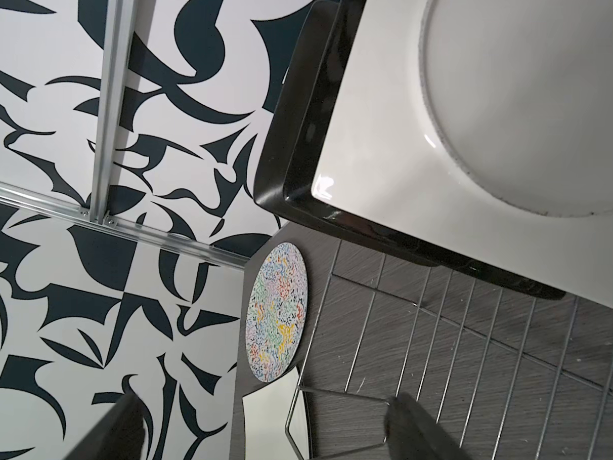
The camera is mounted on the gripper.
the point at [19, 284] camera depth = 26 inches.
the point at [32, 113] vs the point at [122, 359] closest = The point at [32, 113].
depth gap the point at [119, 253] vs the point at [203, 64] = 13 inches.
